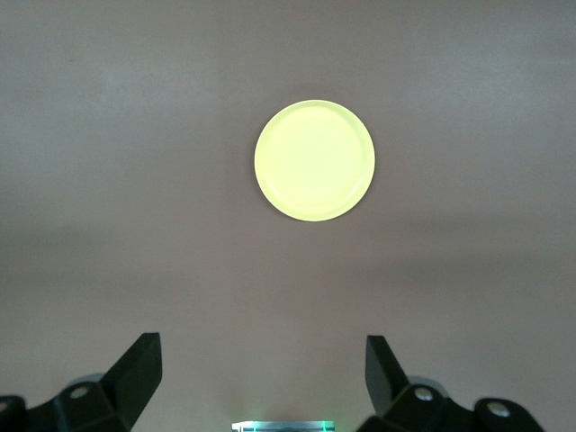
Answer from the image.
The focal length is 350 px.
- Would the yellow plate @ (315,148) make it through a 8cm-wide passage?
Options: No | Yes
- No
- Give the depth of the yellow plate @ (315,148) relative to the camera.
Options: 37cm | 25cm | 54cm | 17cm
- 54cm
